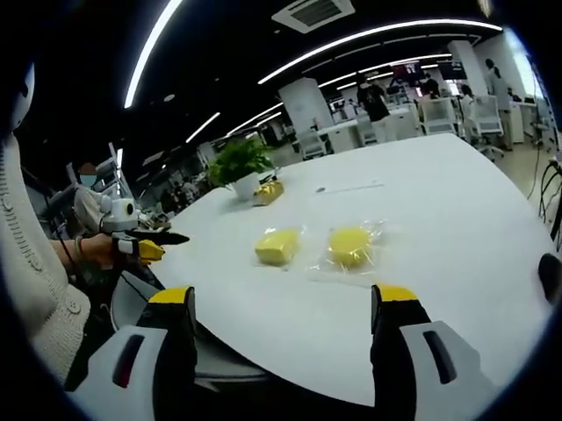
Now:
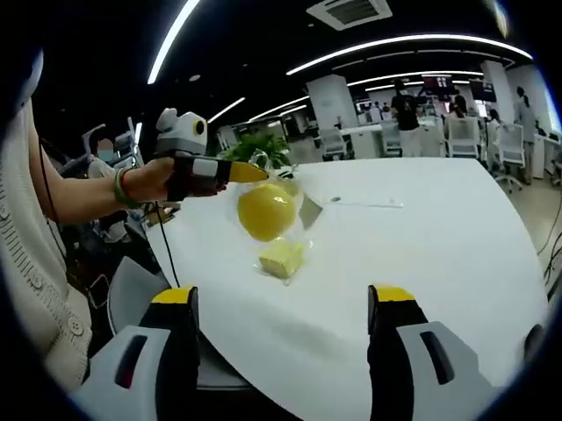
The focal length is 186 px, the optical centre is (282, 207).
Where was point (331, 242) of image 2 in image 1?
[322, 226]
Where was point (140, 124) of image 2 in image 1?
[120, 150]
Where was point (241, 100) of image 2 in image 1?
[216, 115]
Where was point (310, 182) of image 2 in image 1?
[294, 180]
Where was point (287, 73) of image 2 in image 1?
[259, 82]
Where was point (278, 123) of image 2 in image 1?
[255, 133]
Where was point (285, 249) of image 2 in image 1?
[280, 237]
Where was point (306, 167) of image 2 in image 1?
[288, 168]
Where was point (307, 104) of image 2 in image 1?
[282, 111]
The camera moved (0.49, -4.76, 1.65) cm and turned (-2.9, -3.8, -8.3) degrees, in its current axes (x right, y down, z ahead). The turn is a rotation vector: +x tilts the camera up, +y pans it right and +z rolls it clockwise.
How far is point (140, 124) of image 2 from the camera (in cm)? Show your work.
Same point in image 1: (120, 150)
Lens distortion: too large to triangulate
Depth by eye ≈ 327.8 cm
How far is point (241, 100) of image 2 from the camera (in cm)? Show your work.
Same point in image 1: (216, 115)
Lens distortion: too large to triangulate
Depth by eye ≈ 487.5 cm
